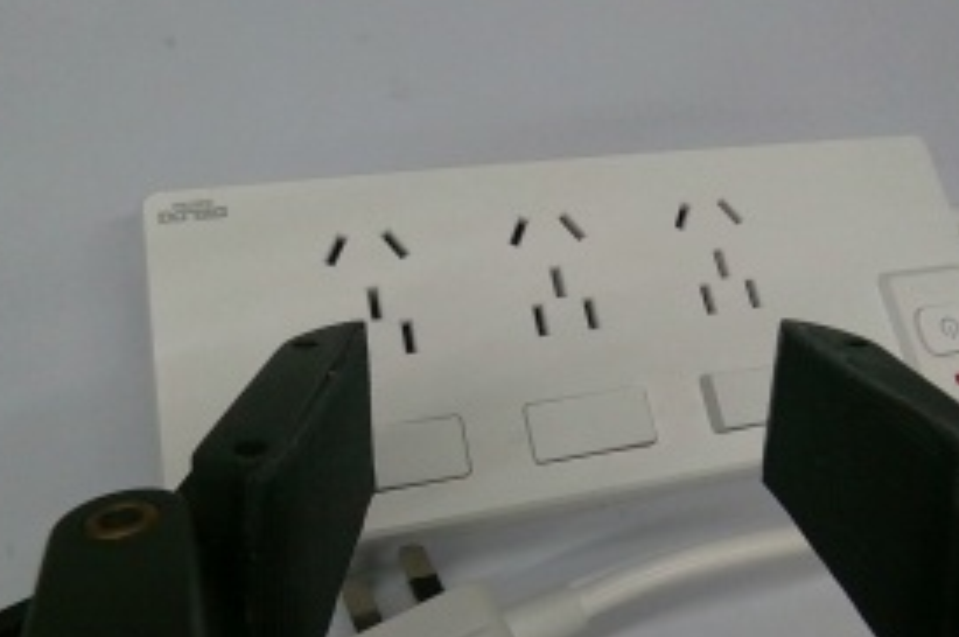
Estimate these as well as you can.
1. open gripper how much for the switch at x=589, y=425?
about 1.3 cm
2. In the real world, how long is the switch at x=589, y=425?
about 2.9 cm
